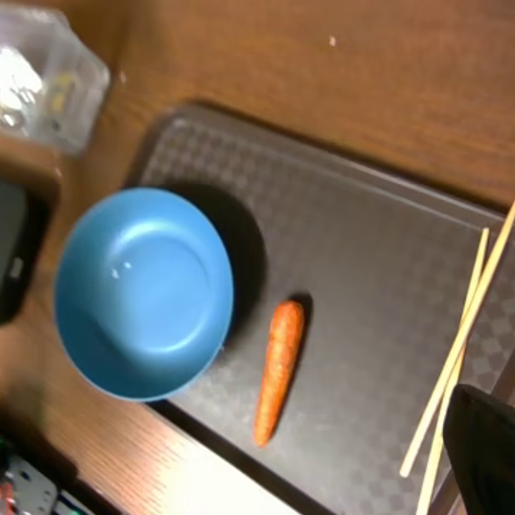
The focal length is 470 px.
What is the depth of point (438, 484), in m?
0.370
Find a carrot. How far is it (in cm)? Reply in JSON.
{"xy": [288, 318], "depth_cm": 40.8}
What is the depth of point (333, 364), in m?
0.414
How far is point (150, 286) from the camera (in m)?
0.494
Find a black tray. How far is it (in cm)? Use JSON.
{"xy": [345, 236], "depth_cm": 42.0}
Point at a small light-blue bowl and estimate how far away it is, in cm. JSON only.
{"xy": [144, 278], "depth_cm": 49.8}
